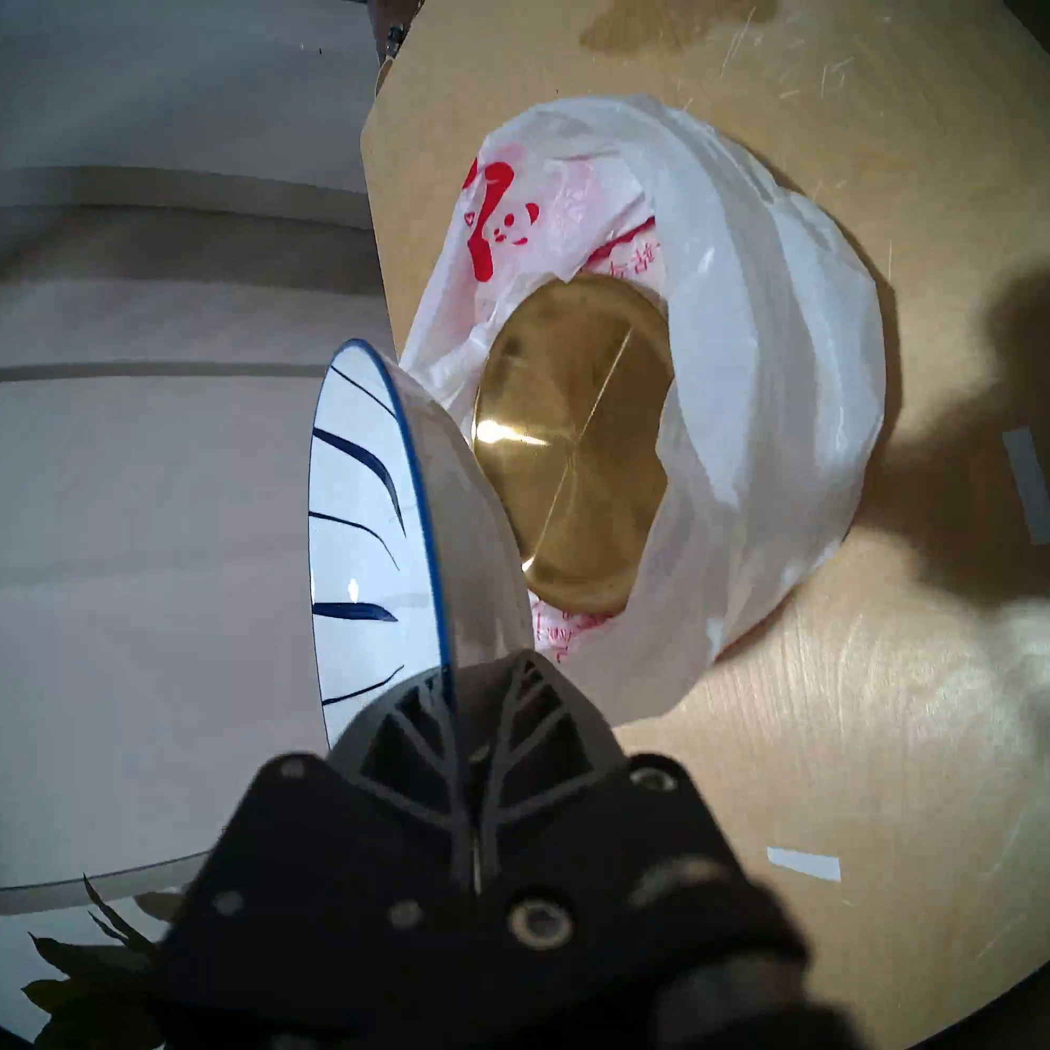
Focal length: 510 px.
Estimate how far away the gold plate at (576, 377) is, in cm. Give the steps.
Actual size ≈ 22.1 cm
Edges: (560, 608), (580, 274)
Size in pixels = √((580 - 560)² + (608 - 274)²) = 335 px
Depth = focal length × actual size / size in pixels = 510 × 22.1 / 335 = 33.6 cm
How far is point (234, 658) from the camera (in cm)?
142.2
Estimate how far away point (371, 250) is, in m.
2.025
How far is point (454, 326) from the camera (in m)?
0.391
